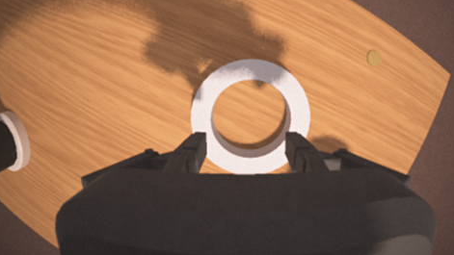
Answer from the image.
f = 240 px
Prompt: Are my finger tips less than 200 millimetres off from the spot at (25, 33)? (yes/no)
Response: No

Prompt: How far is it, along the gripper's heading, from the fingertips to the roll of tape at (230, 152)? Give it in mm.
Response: Looks like 75 millimetres.

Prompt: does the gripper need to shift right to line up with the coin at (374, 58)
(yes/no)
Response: Yes

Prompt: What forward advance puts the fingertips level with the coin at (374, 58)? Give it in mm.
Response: Approximately 96 millimetres.

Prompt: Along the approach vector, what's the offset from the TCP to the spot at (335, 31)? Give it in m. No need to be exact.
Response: I'd say 0.10 metres.

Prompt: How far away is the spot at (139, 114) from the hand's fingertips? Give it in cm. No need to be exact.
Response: Approximately 15 centimetres.

